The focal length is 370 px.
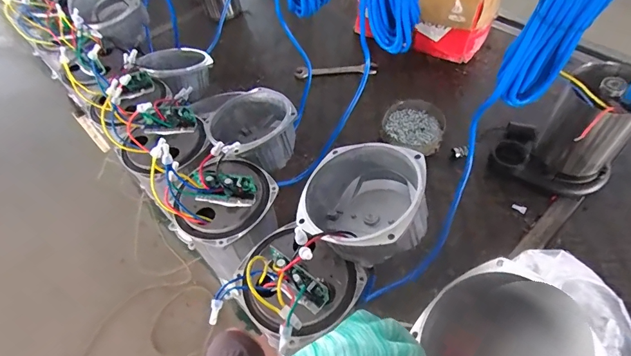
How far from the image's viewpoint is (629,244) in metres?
0.616

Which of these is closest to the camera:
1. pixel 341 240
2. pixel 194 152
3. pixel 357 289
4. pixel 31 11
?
pixel 341 240

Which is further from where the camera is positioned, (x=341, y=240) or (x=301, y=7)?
(x=301, y=7)

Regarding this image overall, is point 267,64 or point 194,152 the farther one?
point 267,64

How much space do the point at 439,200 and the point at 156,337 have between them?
4.097 ft

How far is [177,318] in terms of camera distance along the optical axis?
1488 millimetres

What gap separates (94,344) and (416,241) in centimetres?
151.1

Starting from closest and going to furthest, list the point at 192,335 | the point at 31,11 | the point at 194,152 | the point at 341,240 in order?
1. the point at 341,240
2. the point at 194,152
3. the point at 31,11
4. the point at 192,335

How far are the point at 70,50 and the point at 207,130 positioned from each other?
1.429 ft

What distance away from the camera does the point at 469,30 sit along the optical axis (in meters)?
0.944

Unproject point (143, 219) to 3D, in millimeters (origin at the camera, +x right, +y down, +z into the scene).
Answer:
(-841, 203, 1814)

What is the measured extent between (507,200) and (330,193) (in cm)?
43.7

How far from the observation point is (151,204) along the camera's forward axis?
168.7 centimetres

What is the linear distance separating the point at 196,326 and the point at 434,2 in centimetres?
139.4

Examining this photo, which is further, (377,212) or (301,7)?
(301,7)

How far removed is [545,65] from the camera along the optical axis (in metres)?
0.433

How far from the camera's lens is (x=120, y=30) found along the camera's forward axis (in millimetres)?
745

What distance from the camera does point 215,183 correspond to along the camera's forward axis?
1.610 feet

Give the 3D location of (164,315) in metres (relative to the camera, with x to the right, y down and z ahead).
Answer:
(-0.607, 0.553, 1.494)

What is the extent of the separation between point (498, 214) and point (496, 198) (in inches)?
1.29

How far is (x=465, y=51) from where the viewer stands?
99.0cm

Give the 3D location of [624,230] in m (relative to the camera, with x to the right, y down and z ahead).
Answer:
(0.526, 0.089, 0.631)

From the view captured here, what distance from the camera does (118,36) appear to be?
74.7cm
